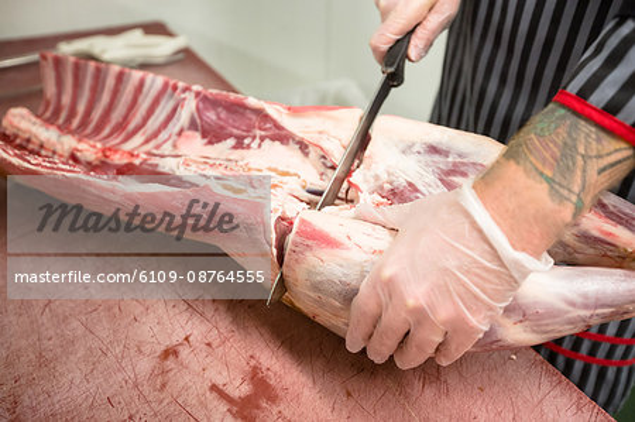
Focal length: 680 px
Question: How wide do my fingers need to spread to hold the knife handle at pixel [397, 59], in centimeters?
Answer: 2.4 cm.

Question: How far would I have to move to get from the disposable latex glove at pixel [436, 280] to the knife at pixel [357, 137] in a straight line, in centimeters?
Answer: 22.0 cm.

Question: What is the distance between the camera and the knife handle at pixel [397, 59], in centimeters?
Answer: 79.8 cm.

